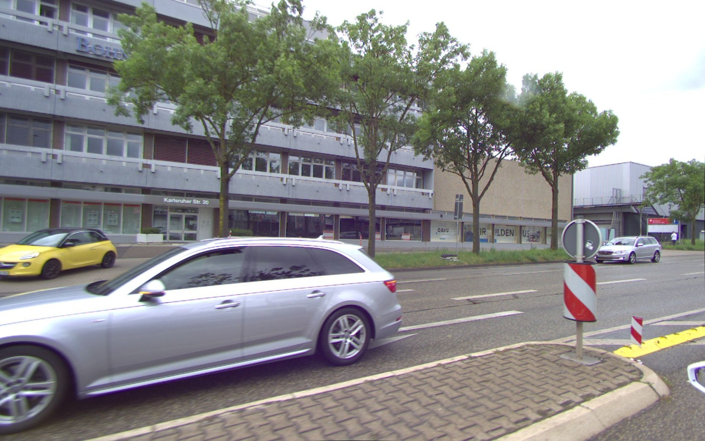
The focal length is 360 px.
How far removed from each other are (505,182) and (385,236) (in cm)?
1578

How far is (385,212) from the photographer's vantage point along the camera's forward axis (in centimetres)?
3300

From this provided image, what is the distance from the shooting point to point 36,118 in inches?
897

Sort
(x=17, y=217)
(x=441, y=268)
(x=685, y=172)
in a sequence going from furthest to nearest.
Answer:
(x=685, y=172), (x=17, y=217), (x=441, y=268)

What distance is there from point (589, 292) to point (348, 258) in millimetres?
2634

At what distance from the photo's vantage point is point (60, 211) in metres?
23.3

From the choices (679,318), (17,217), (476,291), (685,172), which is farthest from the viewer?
(685,172)

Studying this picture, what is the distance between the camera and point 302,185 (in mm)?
29845

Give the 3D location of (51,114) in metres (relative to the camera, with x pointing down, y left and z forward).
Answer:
(-6.63, 19.33, 23.03)

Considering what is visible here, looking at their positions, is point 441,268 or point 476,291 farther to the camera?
point 441,268

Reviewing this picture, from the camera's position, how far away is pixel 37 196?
22890 mm

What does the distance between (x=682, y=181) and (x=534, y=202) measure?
1416 centimetres

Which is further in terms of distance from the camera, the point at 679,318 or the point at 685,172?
the point at 685,172

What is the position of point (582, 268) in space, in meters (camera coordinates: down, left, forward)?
(0.47, -2.42, 3.86)

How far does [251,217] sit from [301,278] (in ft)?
143

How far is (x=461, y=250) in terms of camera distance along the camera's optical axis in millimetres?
21188

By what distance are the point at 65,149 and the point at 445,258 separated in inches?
932

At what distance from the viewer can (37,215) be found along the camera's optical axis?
2319 cm

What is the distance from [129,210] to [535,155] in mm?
28938

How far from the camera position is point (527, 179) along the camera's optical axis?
45.5 m

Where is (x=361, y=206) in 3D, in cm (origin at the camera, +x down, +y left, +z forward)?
(-152, -59, 3403)

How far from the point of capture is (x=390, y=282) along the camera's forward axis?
15.4 ft

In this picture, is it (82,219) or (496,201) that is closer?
(82,219)
